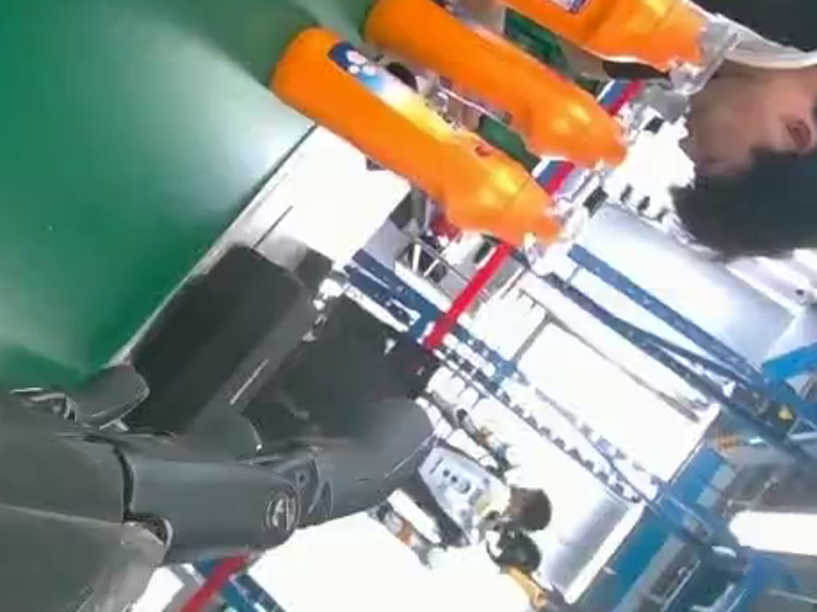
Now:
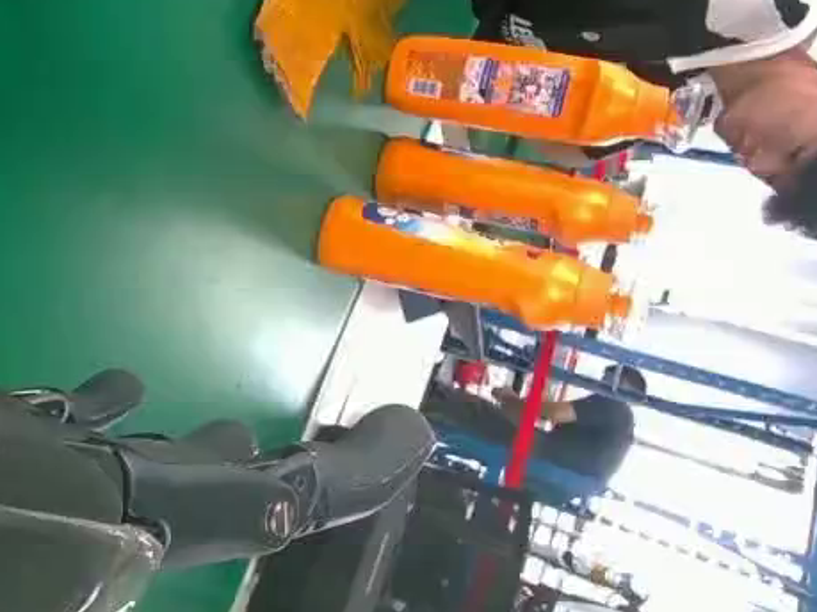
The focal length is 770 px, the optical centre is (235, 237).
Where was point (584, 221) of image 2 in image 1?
[558, 132]
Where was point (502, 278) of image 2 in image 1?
[443, 165]
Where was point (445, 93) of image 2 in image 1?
out of view
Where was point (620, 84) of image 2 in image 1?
out of view
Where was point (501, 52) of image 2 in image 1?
out of view
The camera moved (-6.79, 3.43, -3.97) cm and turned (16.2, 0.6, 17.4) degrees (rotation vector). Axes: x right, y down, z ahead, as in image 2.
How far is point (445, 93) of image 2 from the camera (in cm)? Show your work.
Same point in image 1: out of view, so can't triangulate
Estimated depth: about 76.5 cm
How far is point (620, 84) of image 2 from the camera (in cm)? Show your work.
Same point in image 1: out of view, so can't triangulate
Estimated depth: about 69.5 cm
